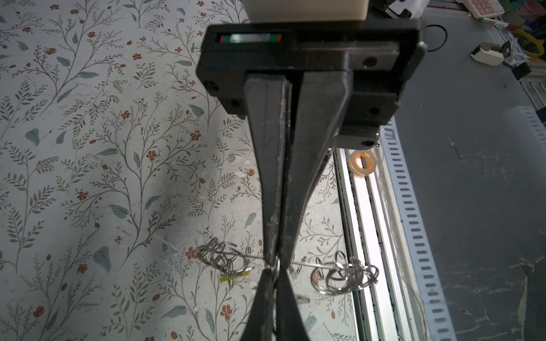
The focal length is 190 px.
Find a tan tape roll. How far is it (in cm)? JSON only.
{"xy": [364, 155], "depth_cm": 35.3}
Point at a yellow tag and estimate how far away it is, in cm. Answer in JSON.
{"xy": [224, 278], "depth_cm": 27.0}
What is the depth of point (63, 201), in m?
0.280
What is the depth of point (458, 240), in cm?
32.5
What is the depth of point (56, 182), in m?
0.287
